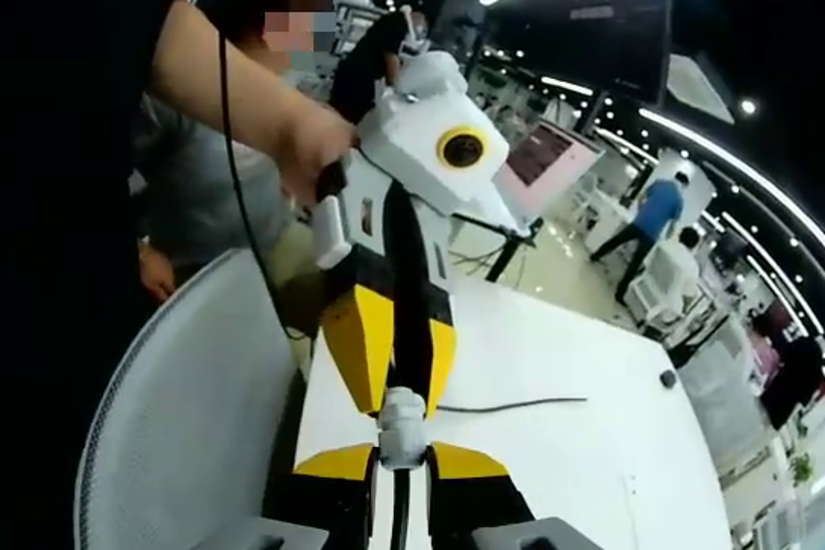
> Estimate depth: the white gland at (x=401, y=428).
113 millimeters
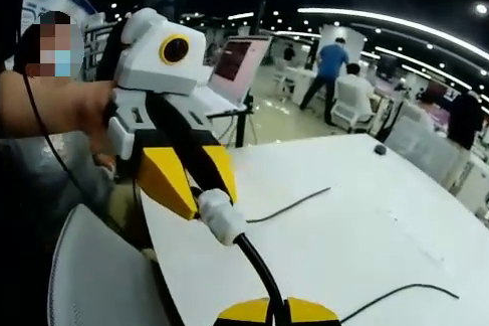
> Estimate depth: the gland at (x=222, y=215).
110 millimeters
